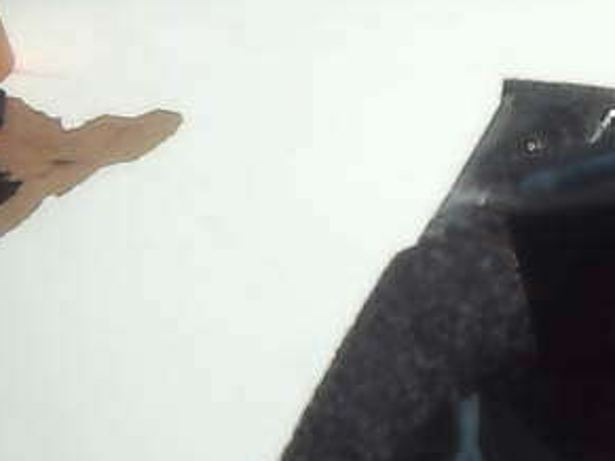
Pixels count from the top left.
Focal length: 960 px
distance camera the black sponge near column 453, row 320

Looks like 12.7 centimetres.

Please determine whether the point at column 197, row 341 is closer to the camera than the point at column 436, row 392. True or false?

false

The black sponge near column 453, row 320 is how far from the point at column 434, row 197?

It's about 10.5 centimetres.

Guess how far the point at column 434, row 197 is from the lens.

Around 23.0 centimetres.

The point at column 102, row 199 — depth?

Roughly 25.4 centimetres from the viewpoint.

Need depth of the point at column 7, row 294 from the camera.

That's 23.0 centimetres.

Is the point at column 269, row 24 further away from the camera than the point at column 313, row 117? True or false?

true

